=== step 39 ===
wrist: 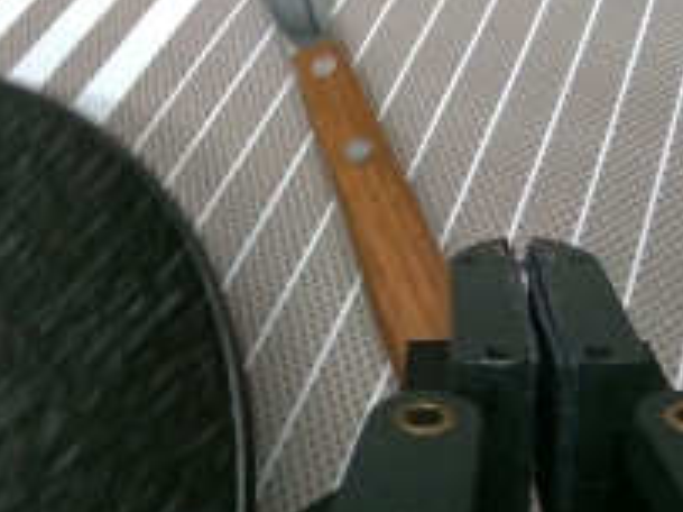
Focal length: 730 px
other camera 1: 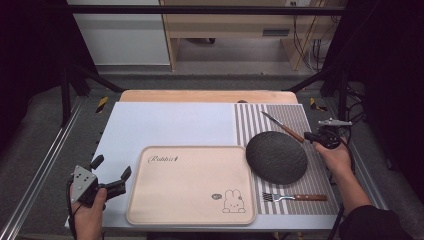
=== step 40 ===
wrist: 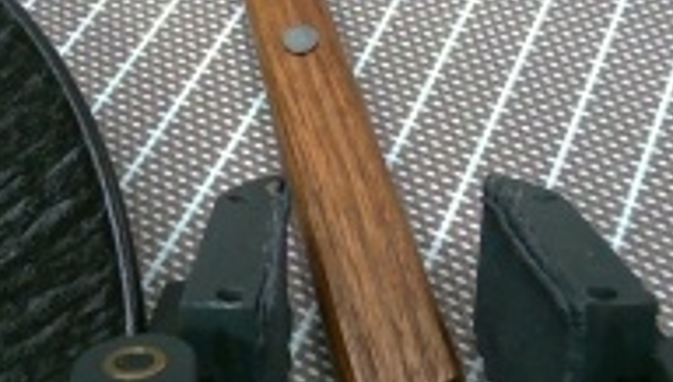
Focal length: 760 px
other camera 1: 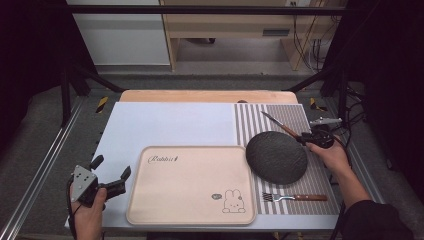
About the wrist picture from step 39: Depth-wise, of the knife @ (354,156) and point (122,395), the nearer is point (122,395).
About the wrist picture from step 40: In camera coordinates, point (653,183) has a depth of 0.13 metres.
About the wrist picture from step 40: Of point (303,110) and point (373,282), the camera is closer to point (373,282).
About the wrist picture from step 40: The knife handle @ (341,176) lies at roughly 0.10 metres from the camera.
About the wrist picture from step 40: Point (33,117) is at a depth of 0.11 metres.
